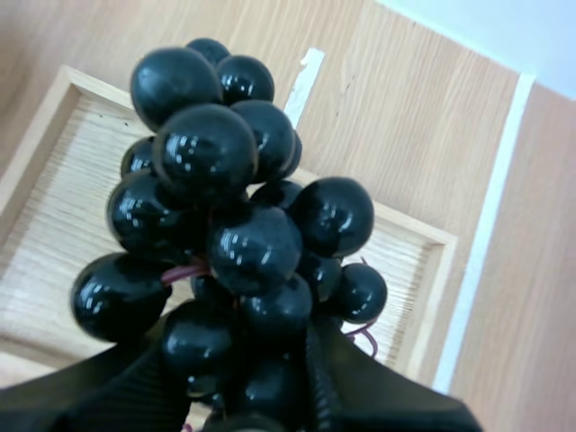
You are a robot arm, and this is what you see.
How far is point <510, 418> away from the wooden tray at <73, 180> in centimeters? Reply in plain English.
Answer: I get 33.6cm.
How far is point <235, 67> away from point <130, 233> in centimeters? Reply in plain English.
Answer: I get 5.6cm.
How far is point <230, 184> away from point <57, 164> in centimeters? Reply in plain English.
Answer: I get 18.1cm.
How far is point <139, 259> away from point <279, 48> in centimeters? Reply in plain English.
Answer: I get 20.6cm.
